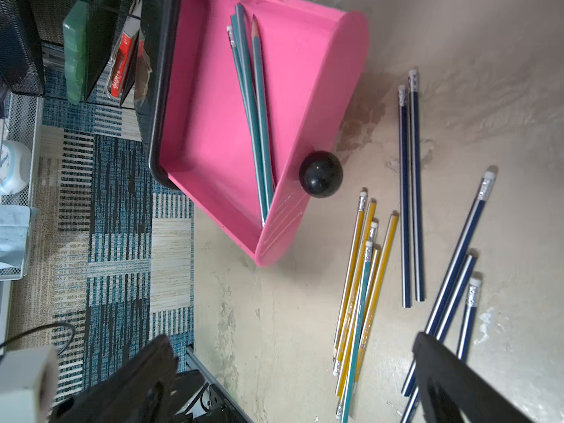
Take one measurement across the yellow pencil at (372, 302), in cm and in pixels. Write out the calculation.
True size ≈ 16.3 cm
Edges: (355, 372), (394, 214)
Size in the image = √((394 − 355)² + (372 − 214)²) = 163 px
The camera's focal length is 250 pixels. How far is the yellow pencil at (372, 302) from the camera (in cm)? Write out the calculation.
Distance from the camera = focal length × true size / size in the image = 250 × 16.3 / 163 = 25.0 cm
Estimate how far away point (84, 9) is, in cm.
36.2
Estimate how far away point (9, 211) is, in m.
0.50
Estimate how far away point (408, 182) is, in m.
0.23
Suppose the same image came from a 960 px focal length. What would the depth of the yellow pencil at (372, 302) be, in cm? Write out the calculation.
Distance from the camera = focal length × true size / size in the image = 960 × 16.3 / 163 = 96.0 cm
